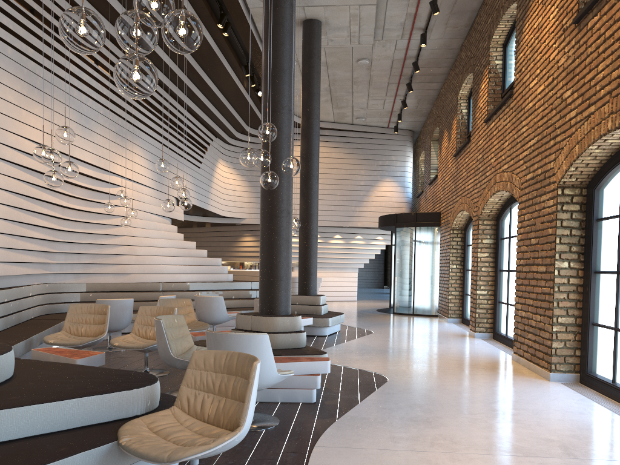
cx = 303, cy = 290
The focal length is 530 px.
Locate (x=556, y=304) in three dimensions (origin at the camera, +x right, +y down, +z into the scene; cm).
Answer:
(286, 17, 605)

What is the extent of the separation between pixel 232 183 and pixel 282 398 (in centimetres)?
1372

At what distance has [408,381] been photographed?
19.6ft

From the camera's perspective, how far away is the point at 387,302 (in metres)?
19.9

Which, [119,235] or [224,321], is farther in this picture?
[119,235]

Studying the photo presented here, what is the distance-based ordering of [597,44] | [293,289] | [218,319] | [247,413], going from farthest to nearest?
[293,289] > [218,319] > [597,44] > [247,413]

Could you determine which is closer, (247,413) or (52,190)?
(247,413)

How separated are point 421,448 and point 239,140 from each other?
1548 centimetres

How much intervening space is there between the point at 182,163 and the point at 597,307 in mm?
10239

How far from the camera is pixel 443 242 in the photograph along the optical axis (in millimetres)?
13576

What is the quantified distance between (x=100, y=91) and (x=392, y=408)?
739 centimetres

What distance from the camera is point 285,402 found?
4975mm

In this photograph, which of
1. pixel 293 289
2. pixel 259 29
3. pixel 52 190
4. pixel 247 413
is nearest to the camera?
pixel 247 413

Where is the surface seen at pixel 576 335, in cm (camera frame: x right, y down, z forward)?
(310, 52, 606)

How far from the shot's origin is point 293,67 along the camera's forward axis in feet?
19.8

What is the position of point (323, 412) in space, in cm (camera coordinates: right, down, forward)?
(17, 107, 465)

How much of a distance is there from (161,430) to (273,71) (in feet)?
14.5

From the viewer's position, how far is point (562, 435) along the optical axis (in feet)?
13.5

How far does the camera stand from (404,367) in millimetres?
6827

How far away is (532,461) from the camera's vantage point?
11.5ft

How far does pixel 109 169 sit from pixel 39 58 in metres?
2.34

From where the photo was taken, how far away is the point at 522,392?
217 inches
